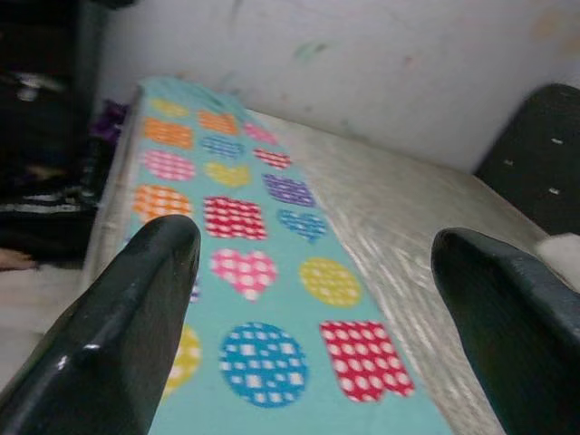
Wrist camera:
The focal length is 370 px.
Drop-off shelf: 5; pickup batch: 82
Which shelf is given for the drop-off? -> The drop-off is shelf 5.
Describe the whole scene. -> A long teal strip printed with colorful dotted and checked shapes lies on a pale beige surface beside a light wall. Dark items are piled on the left, and a dark rounded object stands at the right. Black gripper parts reach in from the bottom of the view.
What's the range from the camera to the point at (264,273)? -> The distance between the lens and the point at (264,273) is 663 mm.
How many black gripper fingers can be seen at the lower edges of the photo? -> Two fingers
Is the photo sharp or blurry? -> The photo is rather soft and blurry, especially toward the background.
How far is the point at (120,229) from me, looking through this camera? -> In this image, the depth of the point at (120,229) is roughly 614 mm.
